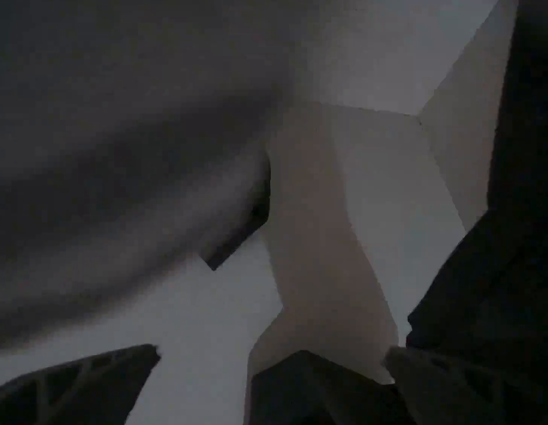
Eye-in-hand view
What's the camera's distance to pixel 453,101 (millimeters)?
423 millimeters, roughly.

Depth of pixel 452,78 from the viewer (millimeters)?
420 millimeters or so.

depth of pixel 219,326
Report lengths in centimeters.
Maybe 29.0 centimeters.

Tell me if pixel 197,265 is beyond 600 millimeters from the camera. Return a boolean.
False

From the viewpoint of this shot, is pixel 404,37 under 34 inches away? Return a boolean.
True

